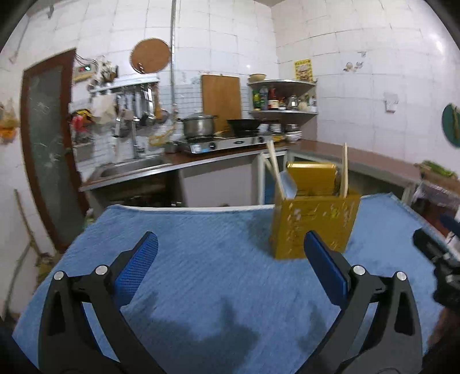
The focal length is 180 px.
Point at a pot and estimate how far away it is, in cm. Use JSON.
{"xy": [198, 124], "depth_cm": 118.5}
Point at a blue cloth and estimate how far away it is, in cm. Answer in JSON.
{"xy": [214, 305], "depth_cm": 21.9}
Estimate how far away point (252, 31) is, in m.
1.525
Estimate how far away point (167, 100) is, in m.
1.346
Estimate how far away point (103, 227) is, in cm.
39.0
